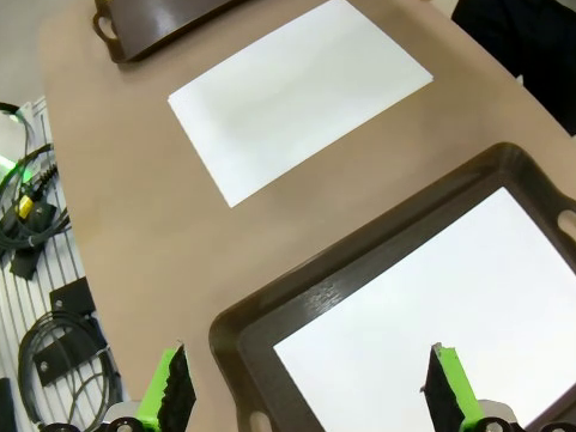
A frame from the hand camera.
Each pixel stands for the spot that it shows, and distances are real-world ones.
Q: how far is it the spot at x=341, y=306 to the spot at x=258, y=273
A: 9.9 centimeters
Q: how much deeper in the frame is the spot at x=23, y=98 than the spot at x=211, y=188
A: It's 151.1 centimeters deeper.
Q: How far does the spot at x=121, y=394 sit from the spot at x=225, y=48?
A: They're about 54.3 centimeters apart.
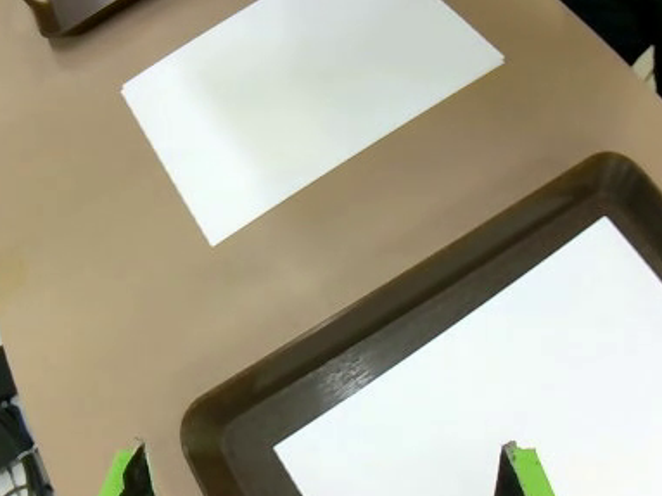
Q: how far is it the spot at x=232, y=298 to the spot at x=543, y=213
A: 24.4 centimeters
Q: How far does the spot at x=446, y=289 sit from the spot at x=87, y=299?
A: They're about 29.4 centimeters apart.
